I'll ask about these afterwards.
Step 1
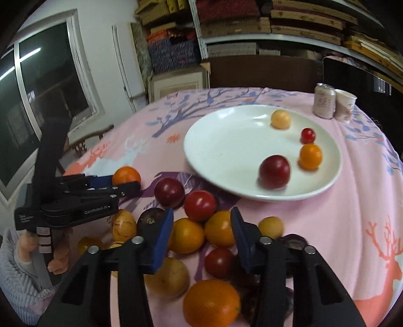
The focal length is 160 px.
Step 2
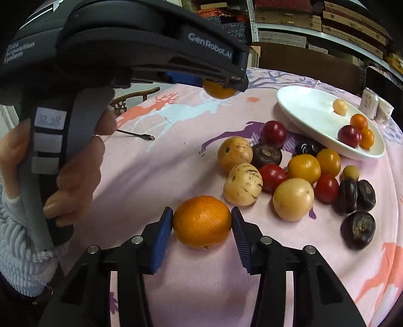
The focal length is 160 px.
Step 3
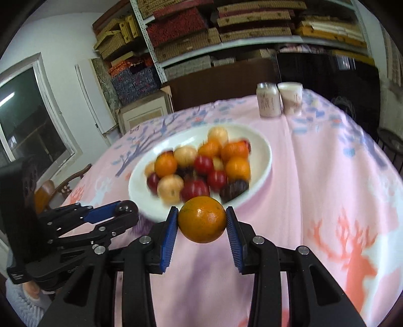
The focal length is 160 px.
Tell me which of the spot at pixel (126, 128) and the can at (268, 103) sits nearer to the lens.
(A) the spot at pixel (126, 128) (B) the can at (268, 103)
(B)

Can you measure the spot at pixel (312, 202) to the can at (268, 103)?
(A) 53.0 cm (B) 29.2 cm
(B)

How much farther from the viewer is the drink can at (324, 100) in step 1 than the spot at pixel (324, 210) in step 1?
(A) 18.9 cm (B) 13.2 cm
(B)

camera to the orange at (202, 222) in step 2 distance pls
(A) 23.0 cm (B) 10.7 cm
(B)

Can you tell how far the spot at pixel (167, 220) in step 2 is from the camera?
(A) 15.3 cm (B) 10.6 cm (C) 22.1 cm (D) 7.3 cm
(B)

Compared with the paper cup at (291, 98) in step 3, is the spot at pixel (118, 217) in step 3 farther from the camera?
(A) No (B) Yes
(A)

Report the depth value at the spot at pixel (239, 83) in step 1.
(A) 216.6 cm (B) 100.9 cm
(B)

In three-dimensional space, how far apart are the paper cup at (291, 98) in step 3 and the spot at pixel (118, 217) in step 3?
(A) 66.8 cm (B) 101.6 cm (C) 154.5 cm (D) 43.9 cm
(D)

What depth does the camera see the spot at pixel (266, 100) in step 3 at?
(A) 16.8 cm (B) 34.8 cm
(B)

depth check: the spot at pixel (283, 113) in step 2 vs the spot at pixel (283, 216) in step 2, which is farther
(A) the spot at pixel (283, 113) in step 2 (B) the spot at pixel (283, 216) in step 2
(A)

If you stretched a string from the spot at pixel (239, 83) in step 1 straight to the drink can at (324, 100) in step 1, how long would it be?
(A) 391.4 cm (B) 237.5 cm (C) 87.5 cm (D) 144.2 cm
(C)

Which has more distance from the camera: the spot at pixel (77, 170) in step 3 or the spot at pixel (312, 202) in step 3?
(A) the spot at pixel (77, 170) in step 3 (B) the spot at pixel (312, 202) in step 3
(A)

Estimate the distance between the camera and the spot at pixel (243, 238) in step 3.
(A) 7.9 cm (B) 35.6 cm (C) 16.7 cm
(A)

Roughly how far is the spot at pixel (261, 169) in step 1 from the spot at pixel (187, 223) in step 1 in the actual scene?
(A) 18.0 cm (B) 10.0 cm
(B)

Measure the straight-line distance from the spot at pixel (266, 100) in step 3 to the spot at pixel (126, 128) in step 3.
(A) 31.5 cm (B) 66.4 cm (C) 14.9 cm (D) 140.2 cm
(D)

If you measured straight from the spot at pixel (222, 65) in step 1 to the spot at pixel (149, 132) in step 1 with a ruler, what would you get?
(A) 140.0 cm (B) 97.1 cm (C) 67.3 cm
(B)

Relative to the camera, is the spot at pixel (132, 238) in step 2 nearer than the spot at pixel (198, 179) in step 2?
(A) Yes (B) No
(A)

